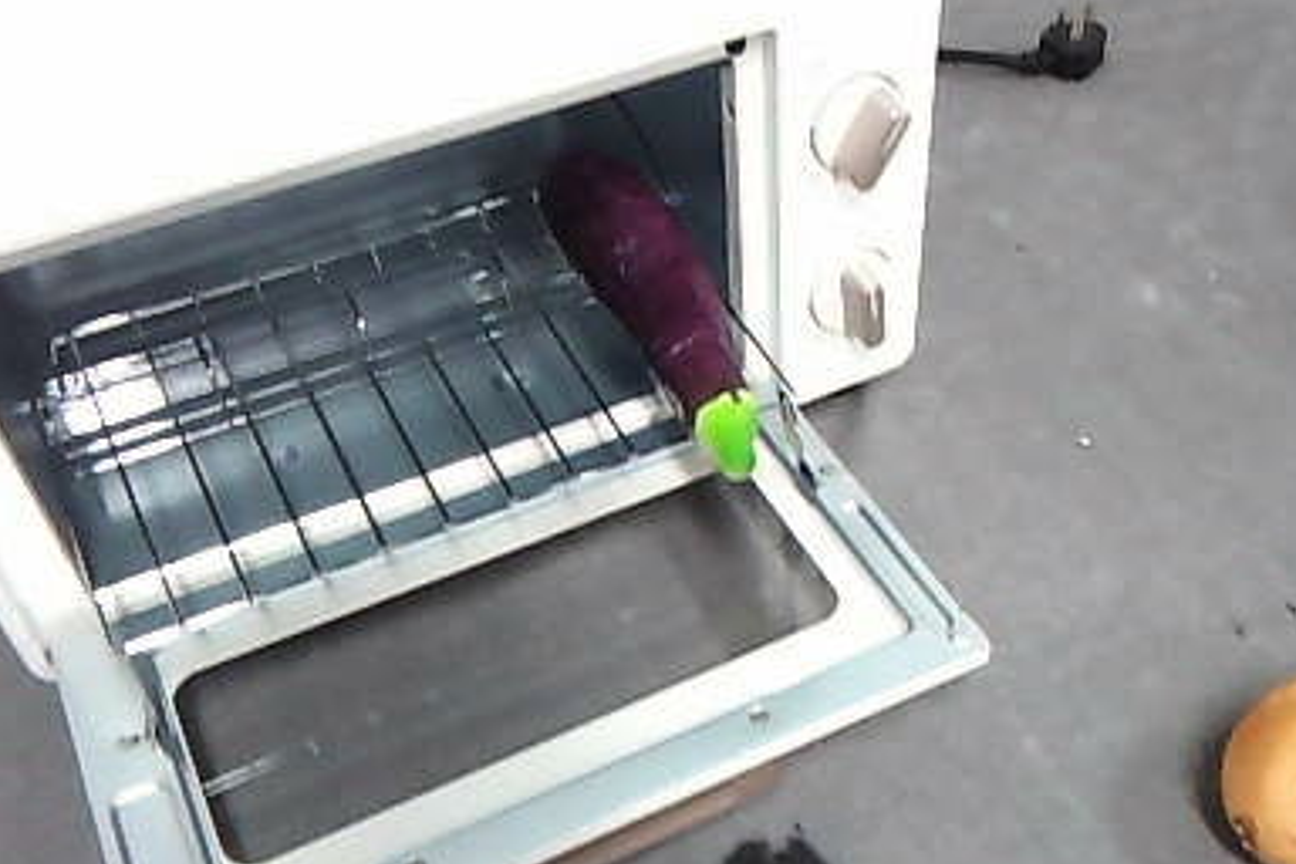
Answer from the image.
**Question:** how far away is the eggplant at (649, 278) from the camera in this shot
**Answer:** Approx. 0.550 metres.

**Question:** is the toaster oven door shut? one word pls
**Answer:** No

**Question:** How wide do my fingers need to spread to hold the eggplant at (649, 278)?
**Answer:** Approx. 0.038 metres.

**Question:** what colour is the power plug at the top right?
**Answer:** The power plug is black.

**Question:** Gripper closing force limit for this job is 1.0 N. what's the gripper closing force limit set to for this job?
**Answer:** The gripper closing force limit is 1.0 N.

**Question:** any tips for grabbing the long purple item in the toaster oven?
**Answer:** Grip it gently around the middle of its body and lift it clear of the rack before pulling it out through the open door.

